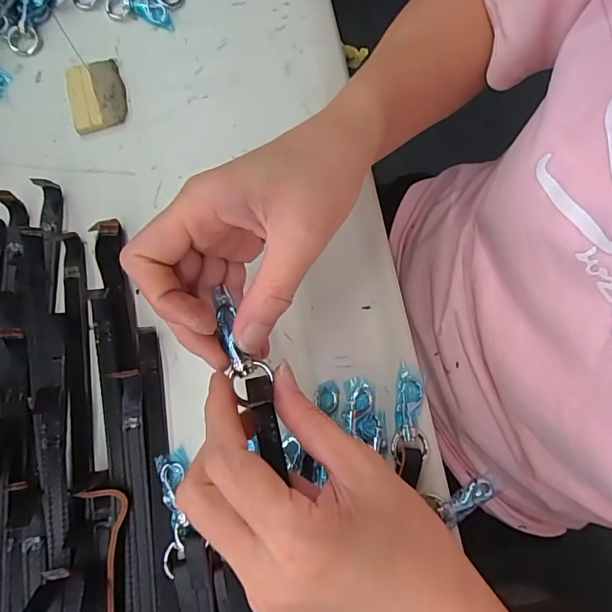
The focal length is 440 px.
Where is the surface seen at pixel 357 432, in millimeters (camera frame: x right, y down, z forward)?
(30, 74, 257)

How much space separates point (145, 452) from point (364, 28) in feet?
6.31

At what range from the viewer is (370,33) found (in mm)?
1744

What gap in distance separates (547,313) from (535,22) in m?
0.17

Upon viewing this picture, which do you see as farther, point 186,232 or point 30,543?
point 30,543

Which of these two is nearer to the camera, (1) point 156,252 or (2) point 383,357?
(1) point 156,252

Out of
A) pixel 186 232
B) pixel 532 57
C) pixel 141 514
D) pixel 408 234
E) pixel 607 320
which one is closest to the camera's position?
pixel 186 232

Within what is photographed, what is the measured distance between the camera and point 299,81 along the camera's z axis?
32.6cm

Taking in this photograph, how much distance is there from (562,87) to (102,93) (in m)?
0.30

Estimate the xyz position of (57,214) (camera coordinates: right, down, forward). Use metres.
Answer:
(-0.172, -0.063, 0.304)

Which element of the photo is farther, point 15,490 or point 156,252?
point 15,490

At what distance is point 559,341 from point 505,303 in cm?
4.3

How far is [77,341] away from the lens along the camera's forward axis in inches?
11.26

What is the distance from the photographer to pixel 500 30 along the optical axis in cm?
27.9

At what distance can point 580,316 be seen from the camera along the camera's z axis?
0.767ft

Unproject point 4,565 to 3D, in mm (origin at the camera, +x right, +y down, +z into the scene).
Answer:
(-164, 141, 238)

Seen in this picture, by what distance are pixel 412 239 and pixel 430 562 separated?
296mm

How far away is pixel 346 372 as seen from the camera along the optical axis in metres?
0.28

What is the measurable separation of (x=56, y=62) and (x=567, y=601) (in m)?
1.00

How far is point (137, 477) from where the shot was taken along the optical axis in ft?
0.83

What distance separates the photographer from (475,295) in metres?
0.31

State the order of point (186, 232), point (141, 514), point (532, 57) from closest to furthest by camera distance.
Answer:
1. point (186, 232)
2. point (141, 514)
3. point (532, 57)

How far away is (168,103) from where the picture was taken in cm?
32.7
